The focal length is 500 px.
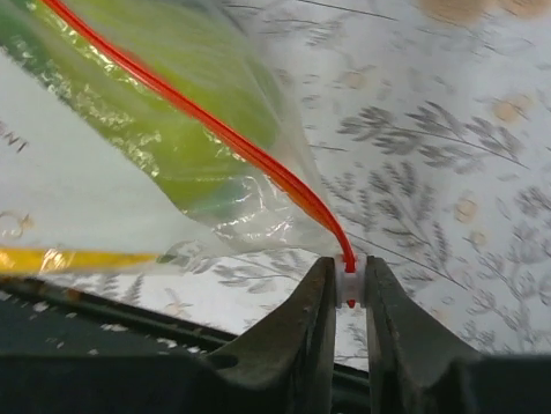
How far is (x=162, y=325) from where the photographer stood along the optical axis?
1.066 feet

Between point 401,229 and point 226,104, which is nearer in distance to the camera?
point 226,104

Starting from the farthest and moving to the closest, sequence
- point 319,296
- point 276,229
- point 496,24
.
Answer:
point 496,24, point 276,229, point 319,296

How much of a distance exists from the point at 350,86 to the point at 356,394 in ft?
0.610

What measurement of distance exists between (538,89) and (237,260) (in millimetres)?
204

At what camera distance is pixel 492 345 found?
0.945ft

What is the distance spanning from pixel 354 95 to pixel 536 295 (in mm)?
162

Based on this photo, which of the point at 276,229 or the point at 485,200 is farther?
the point at 485,200

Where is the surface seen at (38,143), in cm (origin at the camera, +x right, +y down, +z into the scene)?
(-6.6, -1.8, 15.2)

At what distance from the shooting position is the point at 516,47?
26.7 centimetres

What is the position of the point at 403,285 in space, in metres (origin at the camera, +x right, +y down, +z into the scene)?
(0.078, 0.047, 0.294)

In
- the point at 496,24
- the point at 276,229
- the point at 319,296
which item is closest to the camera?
the point at 319,296

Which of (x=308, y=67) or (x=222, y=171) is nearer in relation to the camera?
(x=222, y=171)

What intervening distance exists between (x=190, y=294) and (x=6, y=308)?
118 millimetres

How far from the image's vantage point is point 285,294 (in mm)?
308

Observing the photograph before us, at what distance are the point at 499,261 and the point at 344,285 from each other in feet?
0.596

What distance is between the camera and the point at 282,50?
292mm

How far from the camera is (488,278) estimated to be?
28.4cm

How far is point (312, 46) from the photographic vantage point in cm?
28.9

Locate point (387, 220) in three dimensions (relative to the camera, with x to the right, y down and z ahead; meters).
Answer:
(0.067, 0.008, 0.291)

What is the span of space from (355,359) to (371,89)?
0.163 meters

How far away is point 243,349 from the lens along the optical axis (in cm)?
8.3

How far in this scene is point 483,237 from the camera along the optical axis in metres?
0.282
